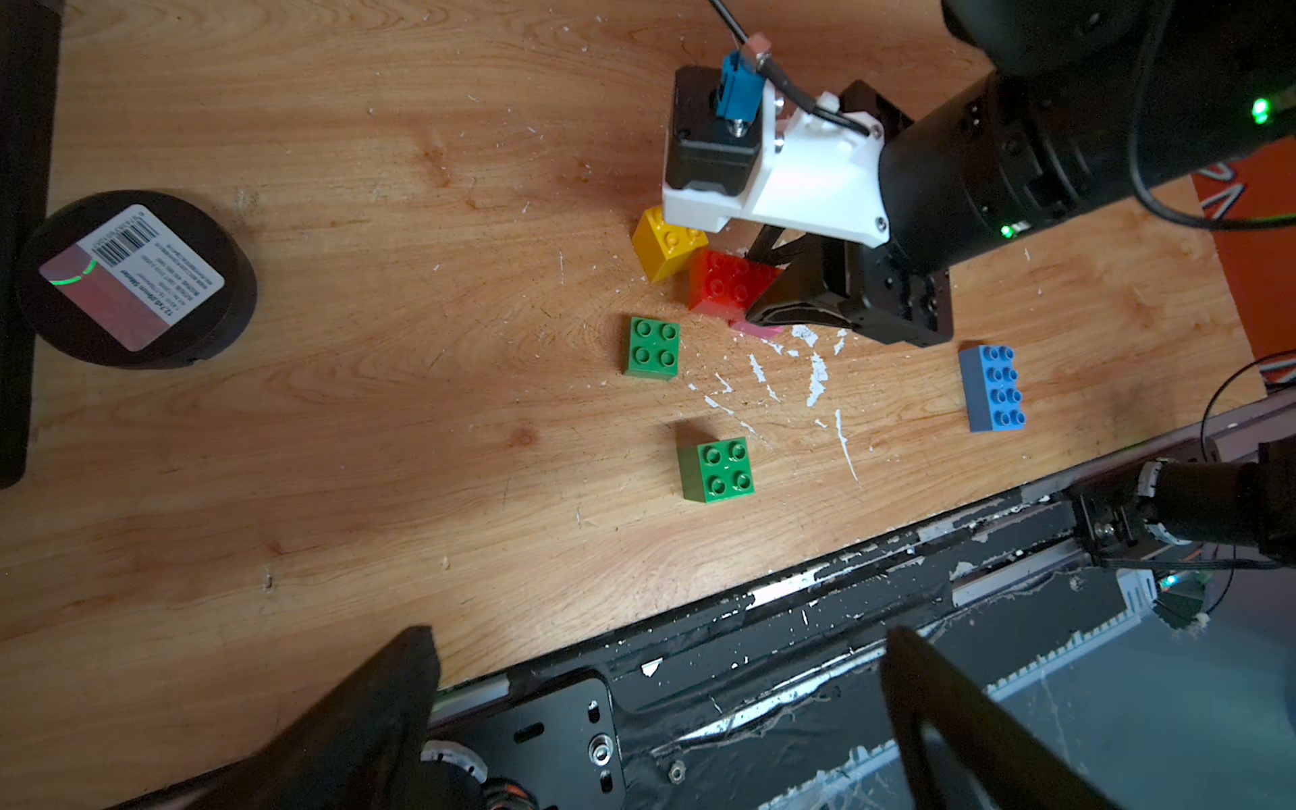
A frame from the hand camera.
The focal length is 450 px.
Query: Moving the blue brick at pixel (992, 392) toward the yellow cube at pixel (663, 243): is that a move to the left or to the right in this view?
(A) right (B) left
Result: B
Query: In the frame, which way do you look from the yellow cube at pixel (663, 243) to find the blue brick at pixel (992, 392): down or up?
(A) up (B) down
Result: B
